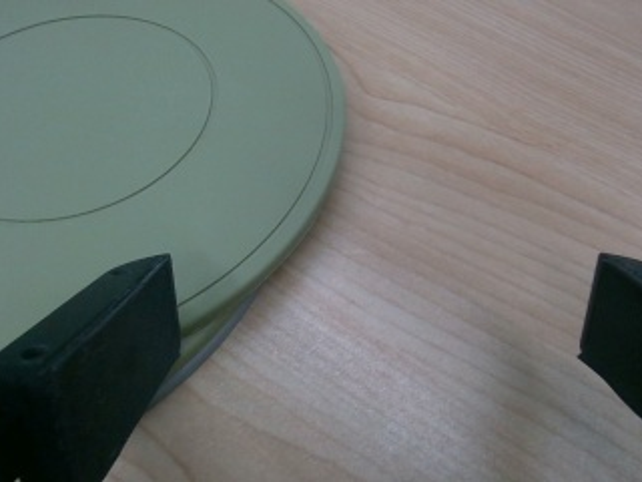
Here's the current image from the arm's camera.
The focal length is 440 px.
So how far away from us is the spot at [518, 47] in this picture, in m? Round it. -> 0.17 m.
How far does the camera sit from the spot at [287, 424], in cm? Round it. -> 10 cm.
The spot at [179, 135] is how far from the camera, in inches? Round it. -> 4 in.
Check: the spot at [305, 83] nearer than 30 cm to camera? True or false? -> True.
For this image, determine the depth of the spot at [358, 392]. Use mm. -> 106 mm.
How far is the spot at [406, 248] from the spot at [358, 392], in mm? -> 43 mm.
